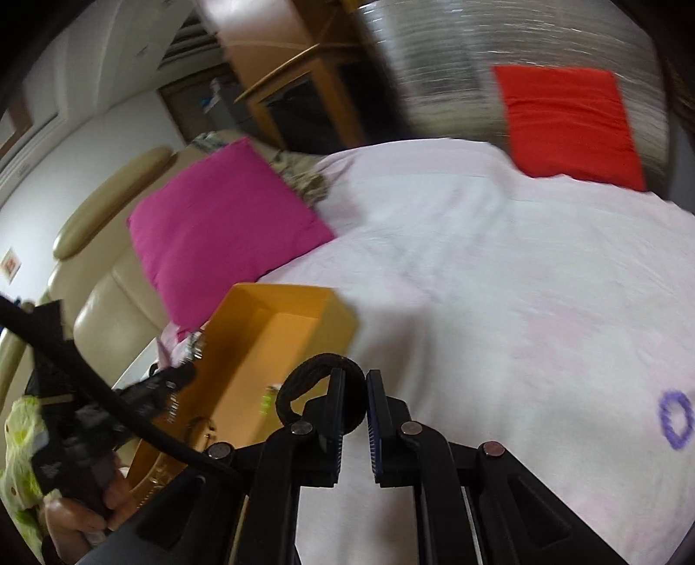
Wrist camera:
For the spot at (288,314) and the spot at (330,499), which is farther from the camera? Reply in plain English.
It's the spot at (288,314).
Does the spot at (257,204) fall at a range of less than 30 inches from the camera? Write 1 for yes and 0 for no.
1
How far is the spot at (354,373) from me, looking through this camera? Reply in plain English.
About 4.7 inches.
